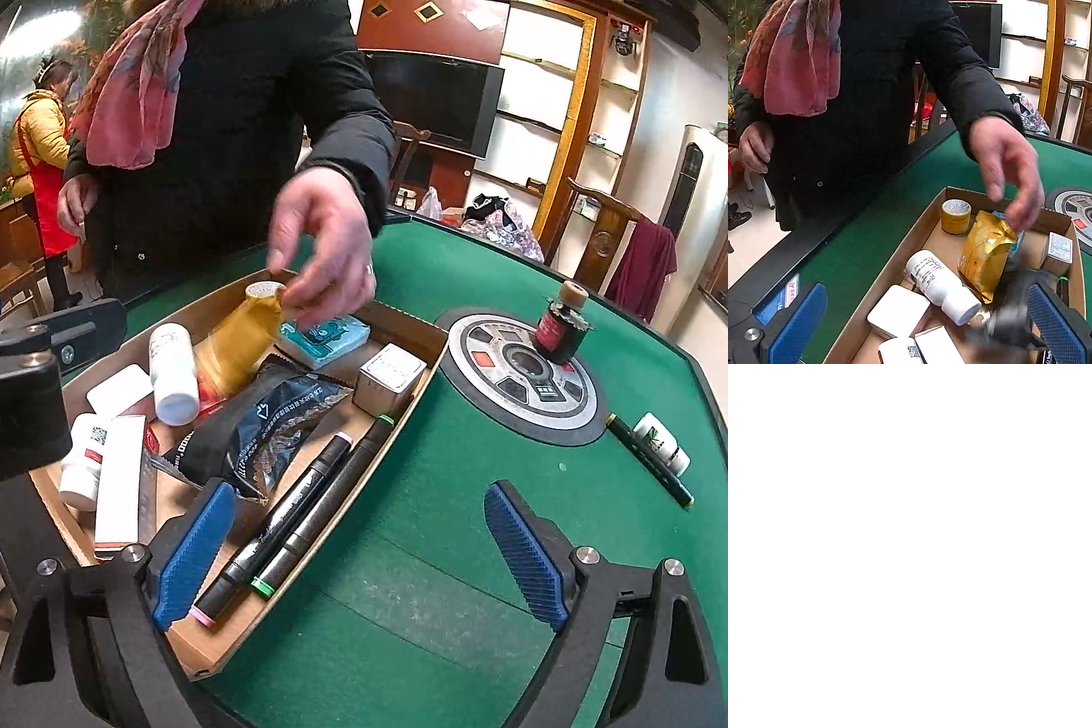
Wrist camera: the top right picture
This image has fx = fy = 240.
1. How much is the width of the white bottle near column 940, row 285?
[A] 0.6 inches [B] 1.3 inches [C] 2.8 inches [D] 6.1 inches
[B]
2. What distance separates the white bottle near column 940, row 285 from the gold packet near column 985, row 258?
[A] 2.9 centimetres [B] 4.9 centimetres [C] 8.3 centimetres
[B]
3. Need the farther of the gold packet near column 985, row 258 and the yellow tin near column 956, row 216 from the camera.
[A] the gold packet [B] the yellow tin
[B]
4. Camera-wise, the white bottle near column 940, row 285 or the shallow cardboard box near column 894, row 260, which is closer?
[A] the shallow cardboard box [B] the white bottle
[B]
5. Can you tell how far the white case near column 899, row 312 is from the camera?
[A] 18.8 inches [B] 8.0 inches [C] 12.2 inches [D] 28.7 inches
[B]
